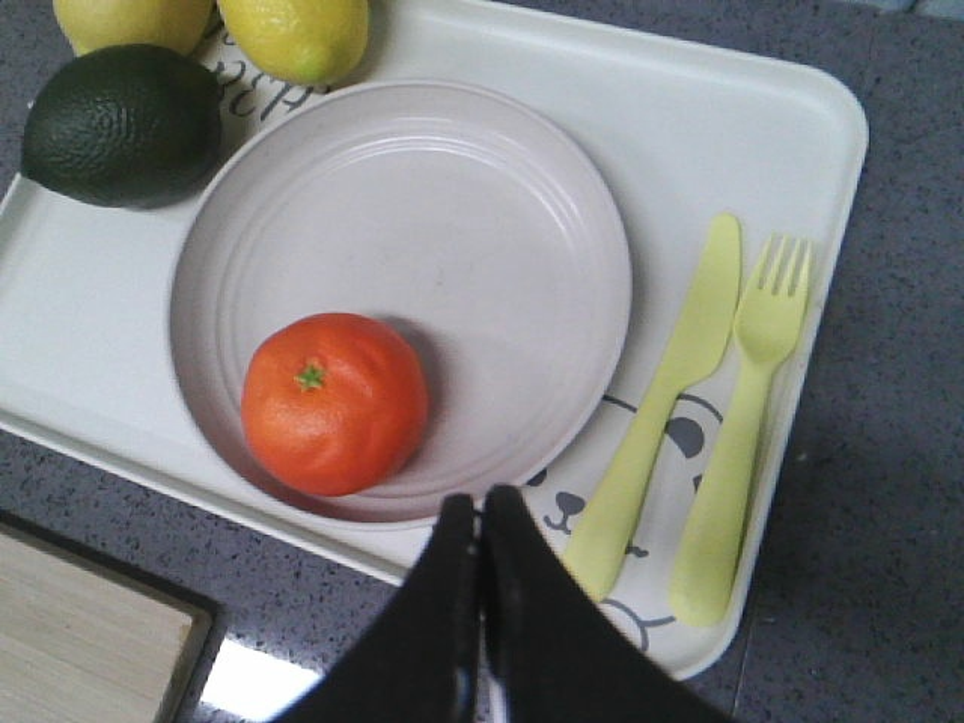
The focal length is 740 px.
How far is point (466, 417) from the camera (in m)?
0.319
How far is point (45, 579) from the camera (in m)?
0.308
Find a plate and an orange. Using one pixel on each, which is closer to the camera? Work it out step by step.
Plate: at (427, 207), depth ≈ 35.0 cm
Orange: at (336, 390), depth ≈ 26.7 cm
Depths: 26.7 < 35.0
Closer: orange
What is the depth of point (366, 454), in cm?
27.1
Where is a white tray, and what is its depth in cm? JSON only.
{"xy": [695, 131], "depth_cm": 34.0}
